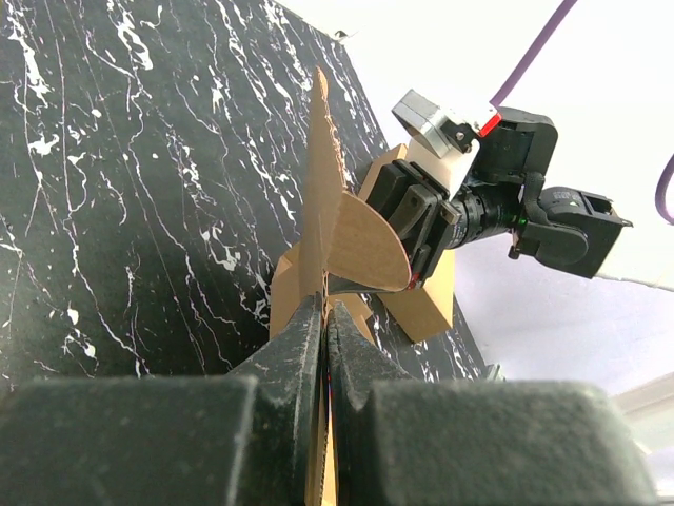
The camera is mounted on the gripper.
**Question:** What distance is there between pixel [230, 342] and pixel [528, 226], in cm?
**Answer:** Around 26.5 cm.

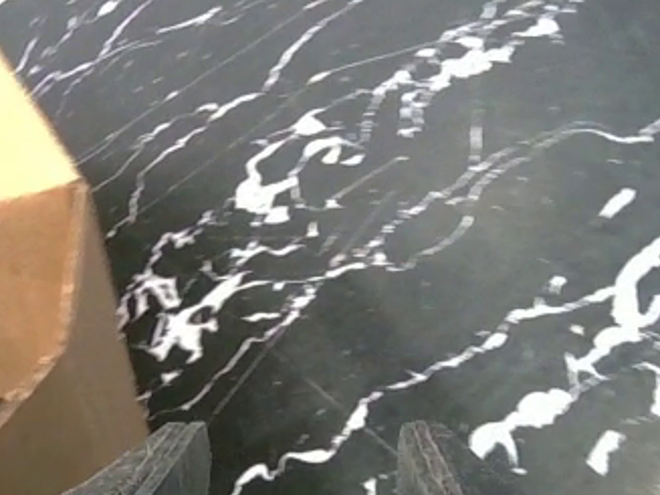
**Question:** What distance is there between pixel [336, 461] and pixel [640, 89], in cm?
**Answer:** Around 13.7 cm.

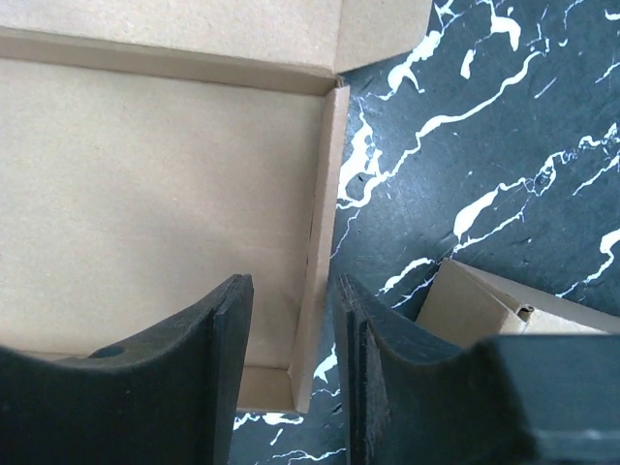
**Question:** What distance is there between pixel [146, 356] and pixel [206, 30], in cm?
**Answer:** Around 9.9 cm.

